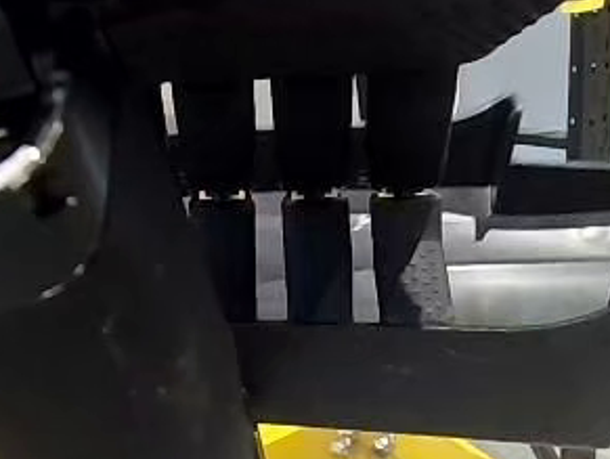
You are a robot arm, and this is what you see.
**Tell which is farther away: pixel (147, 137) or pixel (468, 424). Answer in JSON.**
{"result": "pixel (468, 424)"}

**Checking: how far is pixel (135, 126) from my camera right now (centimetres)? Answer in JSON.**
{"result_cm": 6.4}

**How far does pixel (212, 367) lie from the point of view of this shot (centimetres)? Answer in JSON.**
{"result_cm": 7.3}

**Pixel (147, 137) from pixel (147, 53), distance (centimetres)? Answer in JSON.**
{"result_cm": 0.8}

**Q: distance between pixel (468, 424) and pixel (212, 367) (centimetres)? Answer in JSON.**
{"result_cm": 4.5}

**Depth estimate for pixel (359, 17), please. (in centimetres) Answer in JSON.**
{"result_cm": 6.3}

